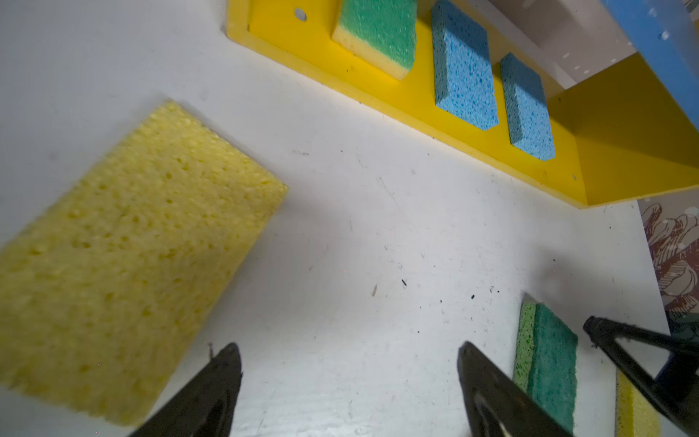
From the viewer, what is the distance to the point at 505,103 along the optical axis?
0.308 metres

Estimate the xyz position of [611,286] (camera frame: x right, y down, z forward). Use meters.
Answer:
(0.407, 0.106, 0.378)

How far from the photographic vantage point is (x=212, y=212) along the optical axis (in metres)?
0.127

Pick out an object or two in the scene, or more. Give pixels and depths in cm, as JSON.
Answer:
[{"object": "yellow sponge", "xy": [132, 257], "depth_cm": 10.8}]

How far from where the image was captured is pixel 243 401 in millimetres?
129

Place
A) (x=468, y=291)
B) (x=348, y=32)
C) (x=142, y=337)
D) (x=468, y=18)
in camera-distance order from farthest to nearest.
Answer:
(x=468, y=18) > (x=468, y=291) > (x=348, y=32) > (x=142, y=337)

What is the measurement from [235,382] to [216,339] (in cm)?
4.7

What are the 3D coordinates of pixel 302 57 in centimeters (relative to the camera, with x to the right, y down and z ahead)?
(-3.3, -10.5, 17.7)

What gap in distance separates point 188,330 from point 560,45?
0.702 meters

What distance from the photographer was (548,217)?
328mm

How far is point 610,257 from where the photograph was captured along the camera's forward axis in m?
0.402

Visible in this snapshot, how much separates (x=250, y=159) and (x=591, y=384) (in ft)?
1.444

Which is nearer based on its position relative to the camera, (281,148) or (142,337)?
(142,337)

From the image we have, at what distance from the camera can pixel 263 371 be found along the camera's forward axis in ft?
0.446

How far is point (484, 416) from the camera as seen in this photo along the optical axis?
0.262 feet

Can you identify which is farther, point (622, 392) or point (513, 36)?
point (513, 36)

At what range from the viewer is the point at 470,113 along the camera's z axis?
0.810ft

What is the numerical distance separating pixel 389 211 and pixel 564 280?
0.282 metres
